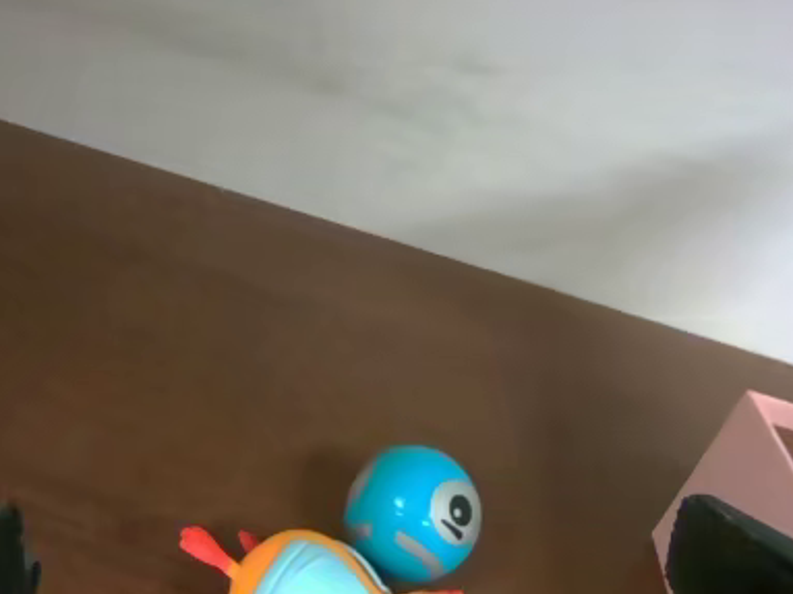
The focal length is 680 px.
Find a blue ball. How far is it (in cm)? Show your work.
Location: (413, 501)
Opposite edges: (367, 466), (461, 560)
Apparent size = √((461 − 367)² + (560 − 466)²) = 133 px
True size ≈ 5.3 cm
Depth = focal length × true size / apparent size = 680 × 5.3 / 133 = 27.1 cm
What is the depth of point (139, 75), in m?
0.623
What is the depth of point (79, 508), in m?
0.293
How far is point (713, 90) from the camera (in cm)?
52.8
